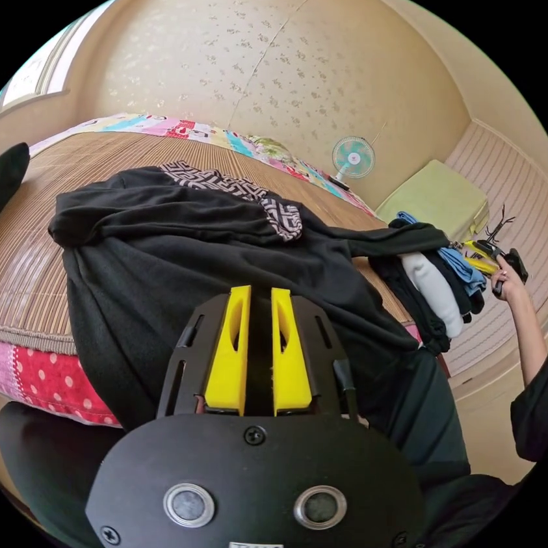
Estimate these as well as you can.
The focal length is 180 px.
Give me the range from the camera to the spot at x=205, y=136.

Its depth is about 71.9 centimetres.

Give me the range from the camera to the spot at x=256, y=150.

Its depth is about 95.6 centimetres.

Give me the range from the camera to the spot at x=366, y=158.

Its depth is about 122.5 centimetres.

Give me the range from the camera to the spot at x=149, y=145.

Its depth is about 40.1 centimetres.

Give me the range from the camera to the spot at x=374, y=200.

Its depth is about 191.2 centimetres.

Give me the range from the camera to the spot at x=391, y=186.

Its depth is about 181.2 centimetres.

